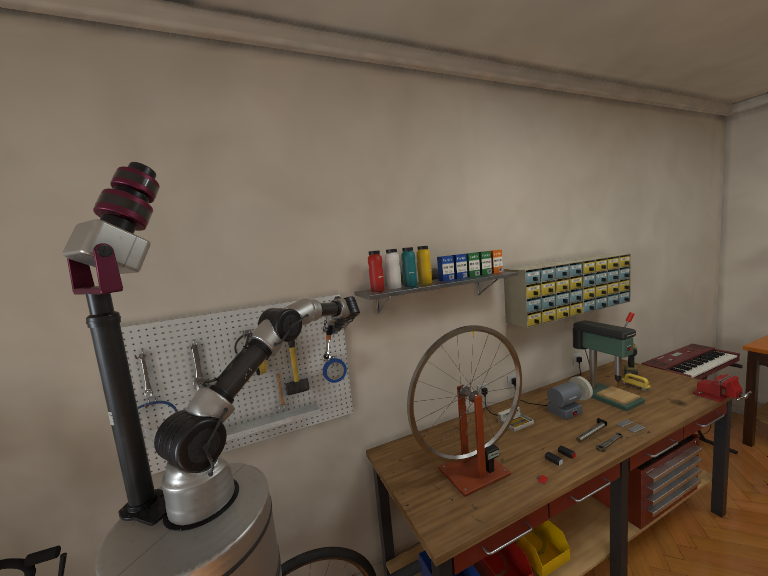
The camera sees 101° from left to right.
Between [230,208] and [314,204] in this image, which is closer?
[230,208]

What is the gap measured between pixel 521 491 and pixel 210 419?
1278mm

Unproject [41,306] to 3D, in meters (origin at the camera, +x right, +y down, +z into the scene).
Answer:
(-1.225, 0.066, 1.142)

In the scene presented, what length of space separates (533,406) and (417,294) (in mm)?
1049

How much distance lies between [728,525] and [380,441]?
7.522ft

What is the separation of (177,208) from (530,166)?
1957mm

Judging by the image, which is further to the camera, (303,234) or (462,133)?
(462,133)

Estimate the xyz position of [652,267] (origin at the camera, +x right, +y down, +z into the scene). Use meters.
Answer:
(2.231, -0.170, 2.652)

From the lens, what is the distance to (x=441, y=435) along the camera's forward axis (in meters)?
1.78

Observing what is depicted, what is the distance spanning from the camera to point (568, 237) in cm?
221.4

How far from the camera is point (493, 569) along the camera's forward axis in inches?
64.44

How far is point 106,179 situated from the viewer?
1.19 m

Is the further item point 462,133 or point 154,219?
point 462,133

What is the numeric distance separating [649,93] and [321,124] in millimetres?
2497

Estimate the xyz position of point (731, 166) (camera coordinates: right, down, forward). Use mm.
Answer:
(3197, -1118, 2936)

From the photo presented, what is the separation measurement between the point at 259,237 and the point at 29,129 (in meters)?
0.80

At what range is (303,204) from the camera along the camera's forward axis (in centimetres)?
147.8

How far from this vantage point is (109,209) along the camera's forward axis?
70.3cm

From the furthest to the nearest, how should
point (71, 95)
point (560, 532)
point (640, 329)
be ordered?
point (640, 329) > point (560, 532) > point (71, 95)

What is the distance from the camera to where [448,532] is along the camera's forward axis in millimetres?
1187

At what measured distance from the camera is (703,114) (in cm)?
277.1

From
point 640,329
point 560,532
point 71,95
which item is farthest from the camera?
point 640,329

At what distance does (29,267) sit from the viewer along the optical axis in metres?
1.12
